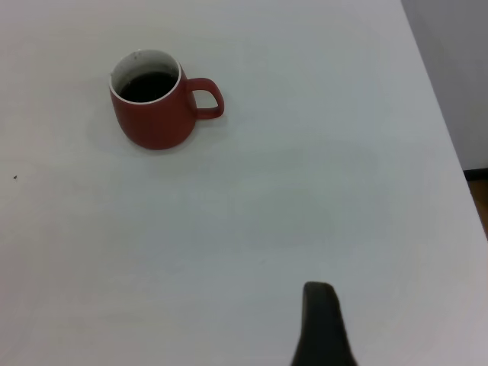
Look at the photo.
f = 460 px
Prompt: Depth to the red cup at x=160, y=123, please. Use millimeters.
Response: Roughly 512 mm from the viewpoint.

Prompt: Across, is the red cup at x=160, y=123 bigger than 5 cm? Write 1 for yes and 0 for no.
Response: 1

